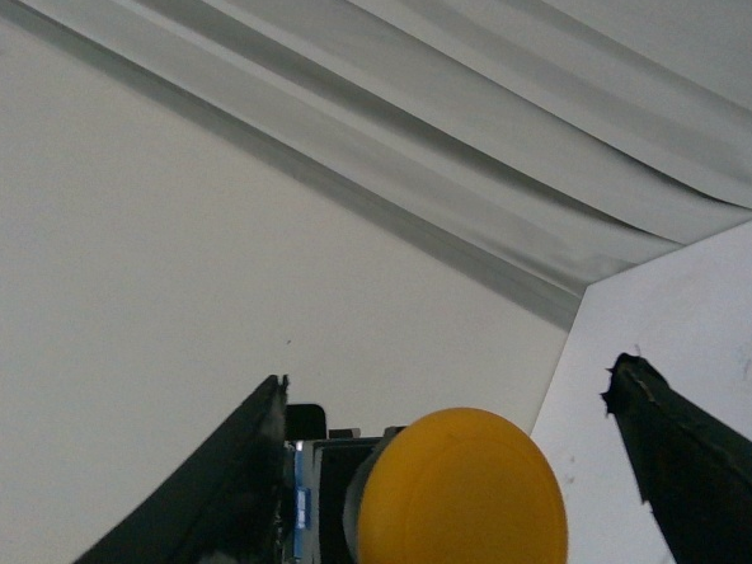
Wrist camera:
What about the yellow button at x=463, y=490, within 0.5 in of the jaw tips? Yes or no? No.
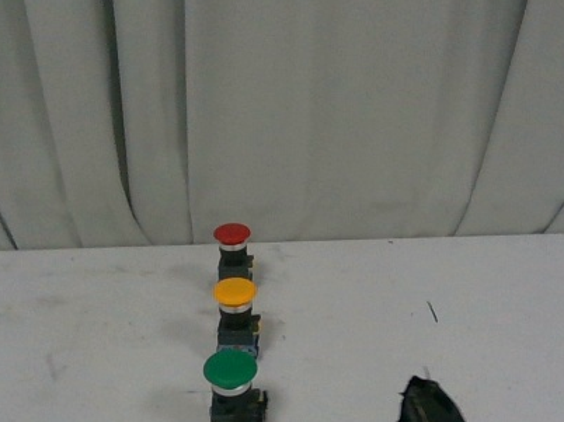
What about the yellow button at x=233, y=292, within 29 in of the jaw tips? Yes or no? Yes.
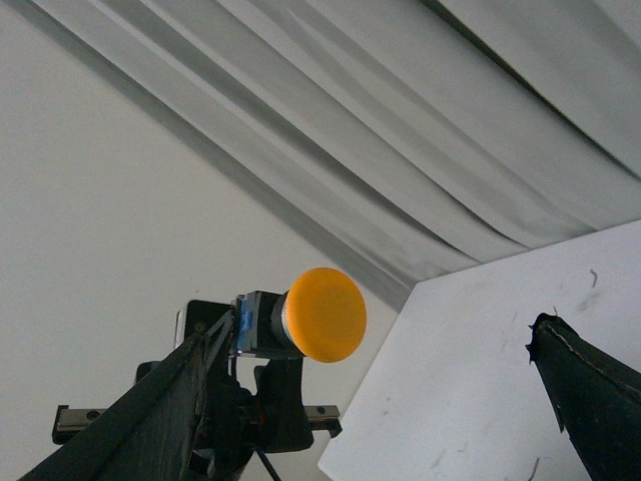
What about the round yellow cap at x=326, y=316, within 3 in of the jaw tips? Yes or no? Yes.
